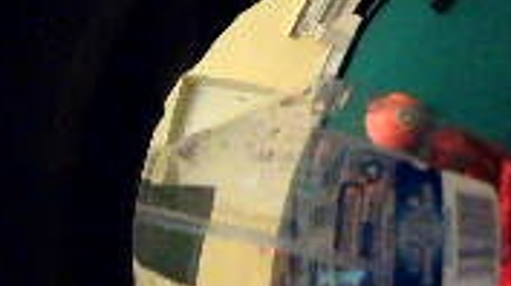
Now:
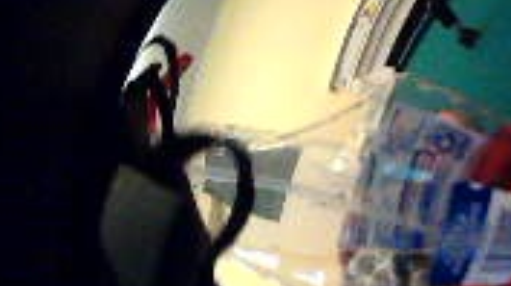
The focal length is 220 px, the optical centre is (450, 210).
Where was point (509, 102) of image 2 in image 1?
[474, 92]
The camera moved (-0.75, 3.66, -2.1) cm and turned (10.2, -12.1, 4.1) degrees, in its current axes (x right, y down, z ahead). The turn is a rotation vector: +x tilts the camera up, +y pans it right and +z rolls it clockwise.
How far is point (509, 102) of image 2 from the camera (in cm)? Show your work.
Same point in image 1: (474, 92)
Lens distortion: too large to triangulate
Depth by eye ≈ 20.6 cm
